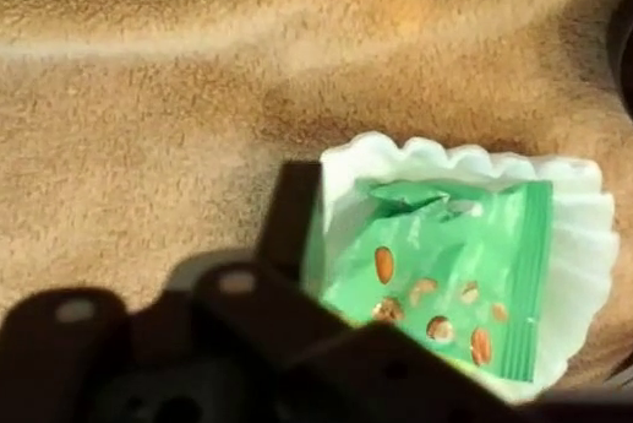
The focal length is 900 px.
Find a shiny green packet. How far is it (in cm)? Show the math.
Pixel: (443, 261)
Endpoints: (332, 255), (544, 283)
Span in pixels = √((544 − 332)² + (283 − 255)²) = 214 px
Physical span ≈ 9.2 cm
Distance = focal length × physical span / span in pixels = 900 × 9.2 / 214 = 38.7 cm
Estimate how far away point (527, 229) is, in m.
0.392
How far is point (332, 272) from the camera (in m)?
0.370
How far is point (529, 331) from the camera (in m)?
0.376
